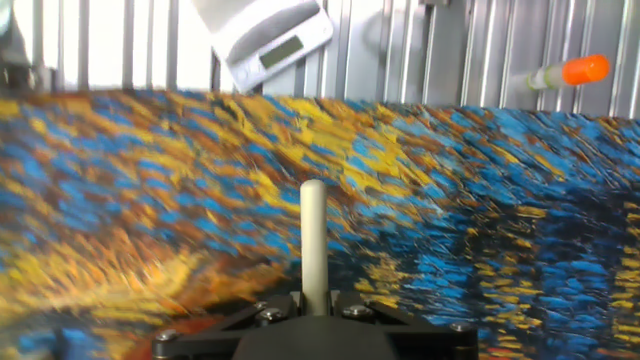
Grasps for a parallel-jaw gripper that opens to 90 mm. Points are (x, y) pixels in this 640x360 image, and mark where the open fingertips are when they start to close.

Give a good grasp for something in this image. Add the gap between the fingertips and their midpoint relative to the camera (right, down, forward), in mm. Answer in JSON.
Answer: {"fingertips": [[569, 46], [575, 98]], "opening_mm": 41, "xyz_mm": [197, -81, 359]}

